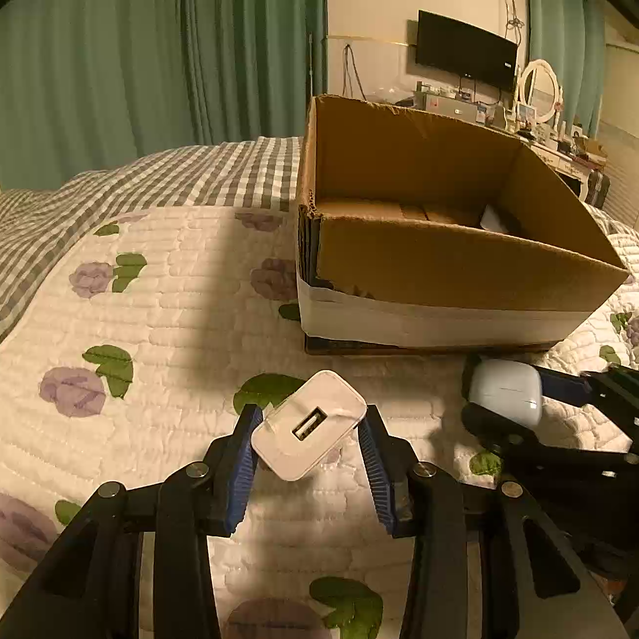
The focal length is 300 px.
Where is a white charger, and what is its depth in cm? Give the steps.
Pixel: (310, 422)
Edge pixels: (267, 464), (348, 384)
Span in the image = sqrt((348 - 267)^2 + (464 - 384)^2) = 114 px
Actual span: about 4.0 cm
Distance from the camera = focal length * actual span / span in the image = 300 * 4.0 / 114 = 10.5 cm
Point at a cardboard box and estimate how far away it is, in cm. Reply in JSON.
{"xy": [395, 187], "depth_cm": 27.1}
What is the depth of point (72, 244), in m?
0.215
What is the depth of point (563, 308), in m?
0.139
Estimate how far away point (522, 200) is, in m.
0.224
